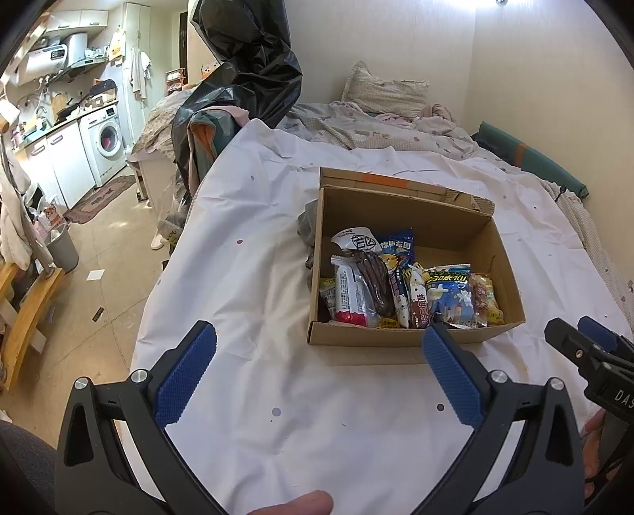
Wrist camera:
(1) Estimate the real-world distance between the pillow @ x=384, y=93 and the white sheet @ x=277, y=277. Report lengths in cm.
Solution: Around 147.8 cm.
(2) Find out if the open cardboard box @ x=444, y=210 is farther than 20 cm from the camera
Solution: Yes.
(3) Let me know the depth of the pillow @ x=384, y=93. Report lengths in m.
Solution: Around 1.275 m.
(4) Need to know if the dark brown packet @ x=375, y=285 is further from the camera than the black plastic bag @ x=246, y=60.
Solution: No.
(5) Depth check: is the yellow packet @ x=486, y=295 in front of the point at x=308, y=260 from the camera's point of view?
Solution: Yes.
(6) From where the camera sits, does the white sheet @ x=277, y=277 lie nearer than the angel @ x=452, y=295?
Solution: No.
